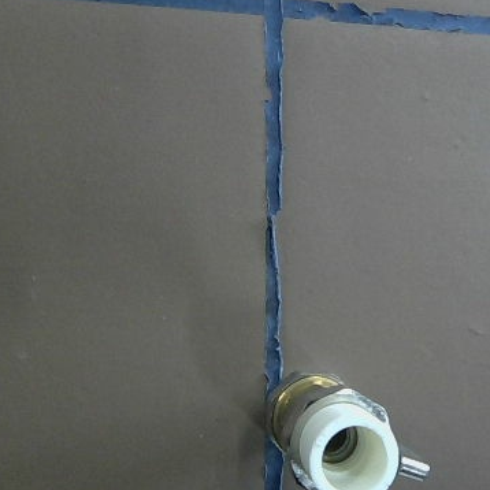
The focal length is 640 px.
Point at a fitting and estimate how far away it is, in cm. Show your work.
Location: (352, 464)
Opposite edges: (295, 475), (382, 407)
Size in pixels = √((382 - 295)² + (475 - 407)²) = 110 px
Physical size ≈ 4.0 cm
Depth = focal length × physical size / size in pixels = 640 × 4.0 / 110 = 23.3 cm
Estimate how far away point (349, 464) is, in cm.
24.3
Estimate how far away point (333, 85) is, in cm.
32.6
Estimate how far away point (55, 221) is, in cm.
29.3
